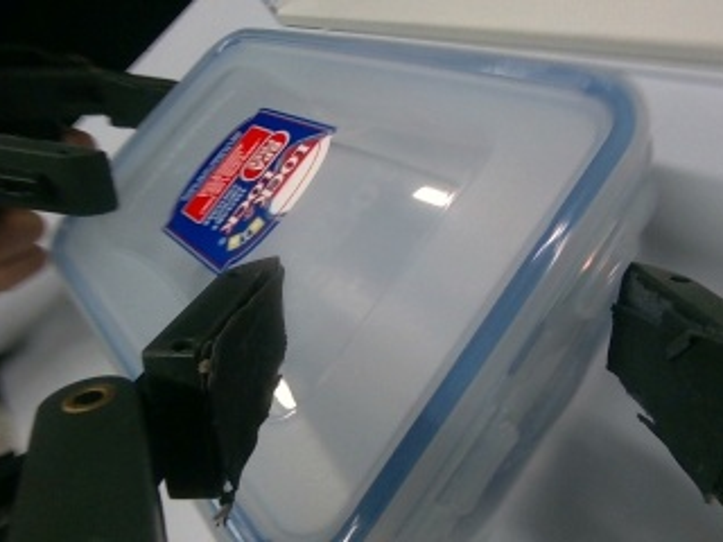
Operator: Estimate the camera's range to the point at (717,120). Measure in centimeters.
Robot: Close to 15.1 cm.
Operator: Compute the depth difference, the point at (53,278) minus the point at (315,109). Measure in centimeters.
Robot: Around 20.5 cm, I think.
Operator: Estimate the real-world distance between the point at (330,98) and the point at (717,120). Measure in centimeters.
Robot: Around 12.6 cm.
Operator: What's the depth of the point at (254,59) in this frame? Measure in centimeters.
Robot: Approximately 19.3 cm.
